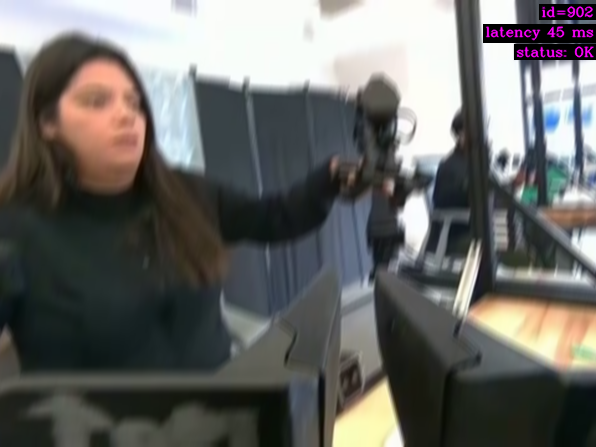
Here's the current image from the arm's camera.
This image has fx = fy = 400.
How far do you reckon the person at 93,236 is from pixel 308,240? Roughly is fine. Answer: about 274 cm
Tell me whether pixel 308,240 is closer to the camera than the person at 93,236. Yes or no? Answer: no
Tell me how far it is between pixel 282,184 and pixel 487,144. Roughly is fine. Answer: about 241 cm
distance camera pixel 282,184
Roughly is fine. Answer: about 307 cm
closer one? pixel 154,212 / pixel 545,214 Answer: pixel 154,212
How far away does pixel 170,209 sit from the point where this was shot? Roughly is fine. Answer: about 67 cm
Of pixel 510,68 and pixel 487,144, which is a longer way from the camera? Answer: pixel 510,68
